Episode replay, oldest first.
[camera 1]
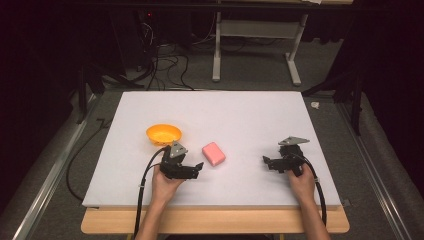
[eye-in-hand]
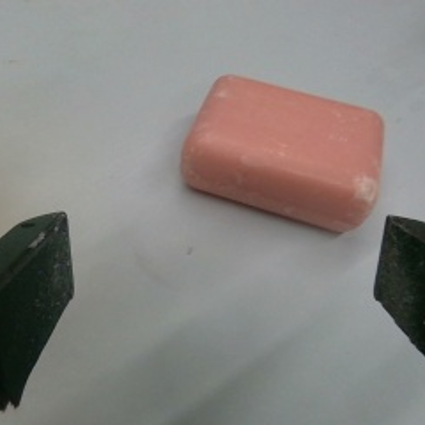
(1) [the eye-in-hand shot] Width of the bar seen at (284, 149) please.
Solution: around 7.4 cm
